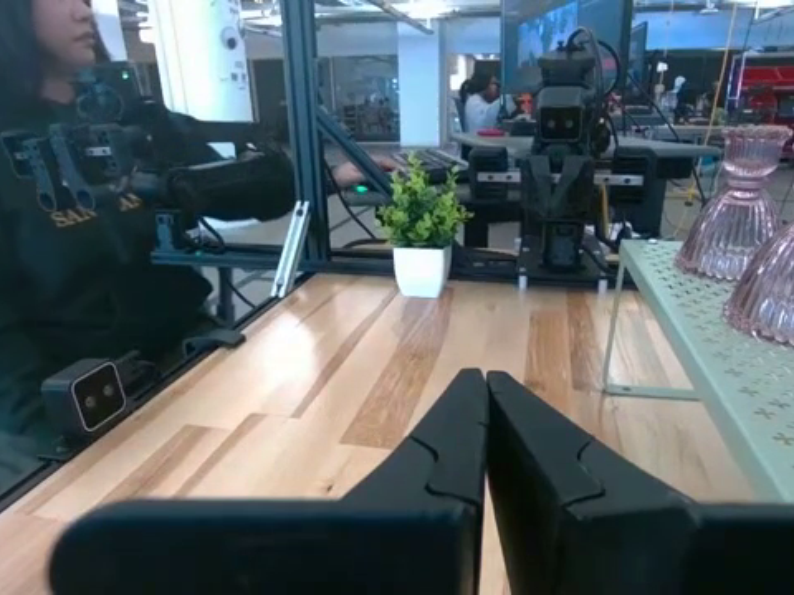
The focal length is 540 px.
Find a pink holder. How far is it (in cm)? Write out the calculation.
Location: (736, 223)
Edge pixels: (714, 277), (770, 127)
Apparent size = √((770 − 714)² + (277 − 127)²) = 160 px
Physical size ≈ 9.5 cm
Distance = focal length × physical size ÷ apparent size = 540 × 9.5 ÷ 160 = 32.1 cm
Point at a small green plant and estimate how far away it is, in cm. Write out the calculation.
Location: (424, 215)
Edge pixels: (393, 196), (464, 222)
Apparent size = √((464 − 393)² + (222 − 196)²) = 76 px
Physical size ≈ 9.3 cm
Distance = focal length × physical size ÷ apparent size = 540 × 9.3 ÷ 76 = 66.1 cm
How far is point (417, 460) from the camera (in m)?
0.07
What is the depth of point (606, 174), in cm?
57.9
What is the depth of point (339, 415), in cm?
44.0
